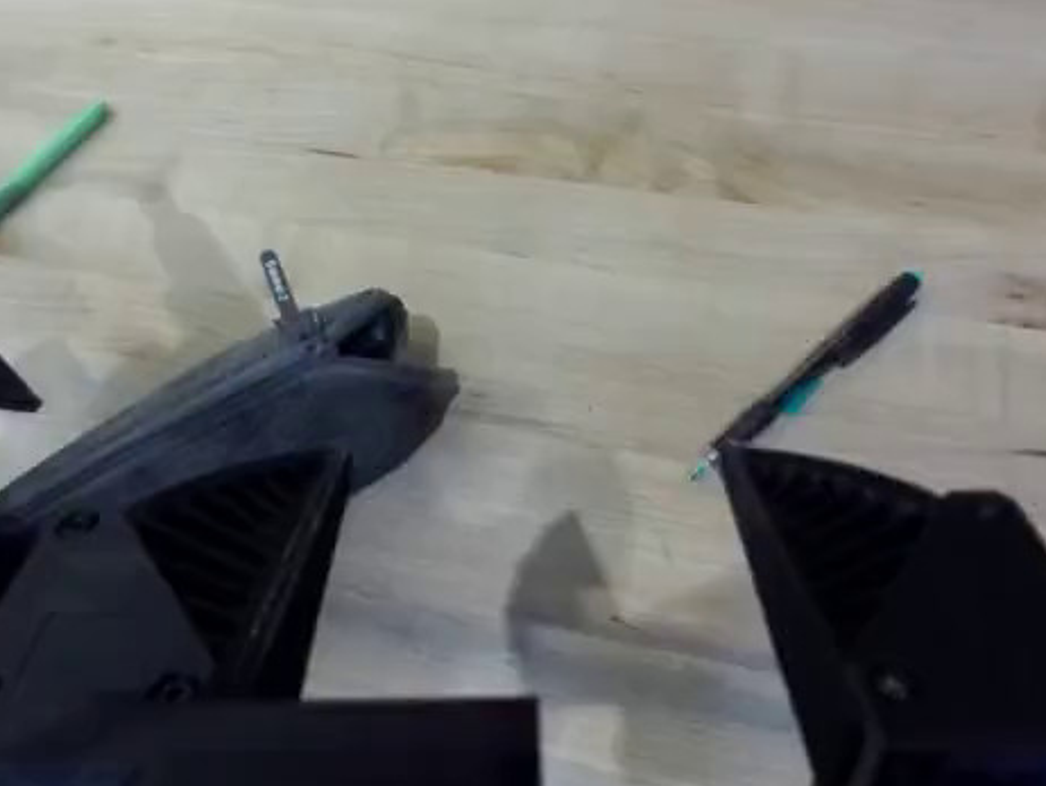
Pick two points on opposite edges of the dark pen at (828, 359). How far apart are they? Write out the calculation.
Physical size ≈ 14.4 cm
Edges: (691, 479), (920, 280)
Apparent size = √((920 - 691)² + (479 - 280)²) = 303 px
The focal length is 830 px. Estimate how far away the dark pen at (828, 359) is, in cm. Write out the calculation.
Distance = focal length · physical size / apparent size = 830 · 14.4 / 303 = 39.4 cm
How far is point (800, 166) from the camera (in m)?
0.425
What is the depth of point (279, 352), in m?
0.355
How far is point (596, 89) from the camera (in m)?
0.452
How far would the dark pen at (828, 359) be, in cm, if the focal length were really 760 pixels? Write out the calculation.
Distance = focal length · physical size / apparent size = 760 · 14.4 / 303 = 36.1 cm
